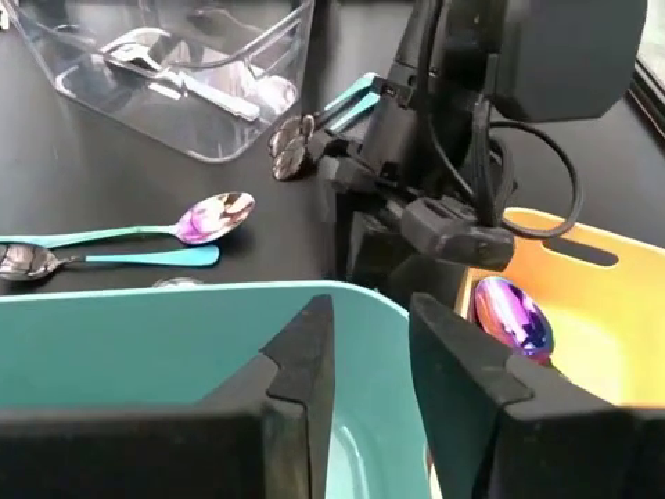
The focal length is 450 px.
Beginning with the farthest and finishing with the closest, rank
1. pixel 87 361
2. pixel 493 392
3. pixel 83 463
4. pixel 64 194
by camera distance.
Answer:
1. pixel 64 194
2. pixel 87 361
3. pixel 493 392
4. pixel 83 463

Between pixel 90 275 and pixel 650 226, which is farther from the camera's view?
pixel 650 226

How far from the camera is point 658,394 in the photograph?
0.28 m

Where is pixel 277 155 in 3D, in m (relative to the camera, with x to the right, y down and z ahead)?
(-0.050, -0.085, 0.410)

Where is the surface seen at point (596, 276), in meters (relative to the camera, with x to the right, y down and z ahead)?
(0.175, 0.018, 0.303)

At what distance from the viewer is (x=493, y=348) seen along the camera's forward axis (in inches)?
3.06

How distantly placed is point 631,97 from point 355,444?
51.5cm

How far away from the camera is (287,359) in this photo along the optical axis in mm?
73

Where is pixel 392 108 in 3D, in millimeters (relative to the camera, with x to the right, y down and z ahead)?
(34, -81, 261)

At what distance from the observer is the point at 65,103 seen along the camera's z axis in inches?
17.40

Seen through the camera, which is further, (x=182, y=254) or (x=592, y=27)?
(x=182, y=254)

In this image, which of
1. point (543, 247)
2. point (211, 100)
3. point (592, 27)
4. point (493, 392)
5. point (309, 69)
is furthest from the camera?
point (309, 69)

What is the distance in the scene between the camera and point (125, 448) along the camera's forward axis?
0.04 meters

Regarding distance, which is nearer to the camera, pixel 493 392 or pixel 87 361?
pixel 493 392

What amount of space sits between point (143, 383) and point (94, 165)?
0.24m

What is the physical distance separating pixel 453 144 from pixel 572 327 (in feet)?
0.55

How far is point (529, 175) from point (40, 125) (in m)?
0.47

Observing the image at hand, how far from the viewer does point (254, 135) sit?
429 millimetres

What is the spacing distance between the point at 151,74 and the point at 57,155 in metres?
0.13

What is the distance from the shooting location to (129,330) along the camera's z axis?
20.4cm

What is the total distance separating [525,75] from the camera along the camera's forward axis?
0.18 m

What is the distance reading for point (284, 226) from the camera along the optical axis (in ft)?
1.21

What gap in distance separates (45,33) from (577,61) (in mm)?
534
